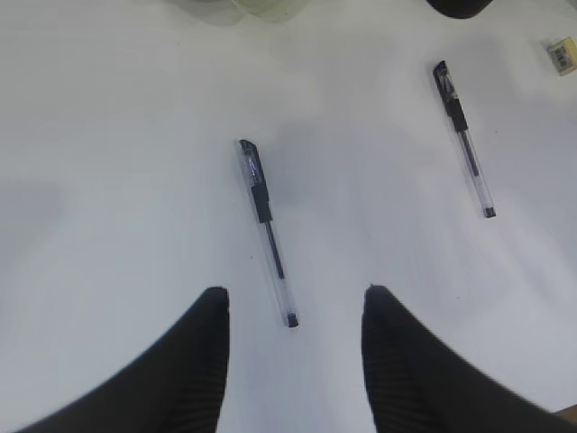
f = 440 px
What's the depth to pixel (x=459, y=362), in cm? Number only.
8.2
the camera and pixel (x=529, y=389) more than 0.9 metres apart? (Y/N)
N
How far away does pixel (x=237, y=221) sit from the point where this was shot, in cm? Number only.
34.8
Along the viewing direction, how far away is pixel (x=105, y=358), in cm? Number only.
30.8
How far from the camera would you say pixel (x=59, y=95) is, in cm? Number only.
33.3
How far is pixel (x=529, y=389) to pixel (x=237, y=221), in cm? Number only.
28.9
